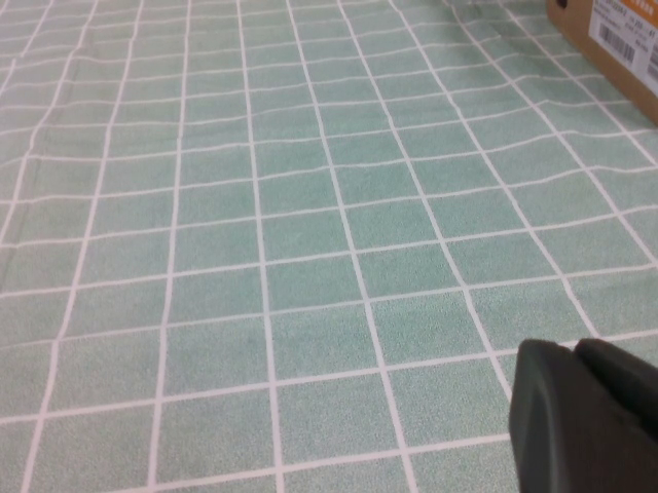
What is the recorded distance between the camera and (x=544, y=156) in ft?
1.223

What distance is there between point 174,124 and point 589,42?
0.999ft

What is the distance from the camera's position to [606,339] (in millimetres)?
270

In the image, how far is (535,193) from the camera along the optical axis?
34.8 cm

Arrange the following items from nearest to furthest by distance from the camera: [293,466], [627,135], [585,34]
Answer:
[293,466] → [627,135] → [585,34]

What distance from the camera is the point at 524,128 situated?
39.6cm

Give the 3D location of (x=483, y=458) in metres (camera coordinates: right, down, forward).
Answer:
(0.059, 0.076, 0.233)

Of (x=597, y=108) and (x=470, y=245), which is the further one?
(x=597, y=108)

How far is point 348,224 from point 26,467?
0.189m

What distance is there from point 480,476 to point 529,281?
0.106 metres

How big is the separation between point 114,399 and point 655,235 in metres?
0.270

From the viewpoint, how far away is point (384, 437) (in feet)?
0.795

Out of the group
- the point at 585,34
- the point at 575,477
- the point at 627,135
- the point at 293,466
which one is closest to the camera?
the point at 575,477

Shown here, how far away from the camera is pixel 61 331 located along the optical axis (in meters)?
0.293

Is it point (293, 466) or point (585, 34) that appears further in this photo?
point (585, 34)

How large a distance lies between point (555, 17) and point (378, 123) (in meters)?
0.201

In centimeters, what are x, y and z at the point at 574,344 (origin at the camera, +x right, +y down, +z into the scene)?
(10.7, 3.9, 26.9)

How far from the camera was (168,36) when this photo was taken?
1.762 feet

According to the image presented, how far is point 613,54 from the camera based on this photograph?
1.393ft

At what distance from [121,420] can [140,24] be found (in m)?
0.421

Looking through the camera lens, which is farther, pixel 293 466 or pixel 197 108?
pixel 197 108

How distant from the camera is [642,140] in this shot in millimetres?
379

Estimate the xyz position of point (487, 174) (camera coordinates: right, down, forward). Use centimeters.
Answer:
(9.5, -4.7, 36.4)
